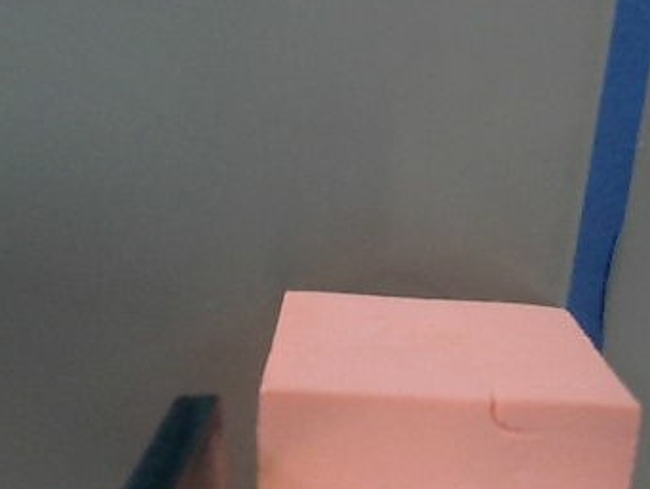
### How far back from the lens is the orange block (cm)? Reply in plain English.
Estimated at 14.1 cm.

### lateral offset of the orange block from the gripper fingers (cm)? Reply in plain English.
My estimate is 0.7 cm to the left.

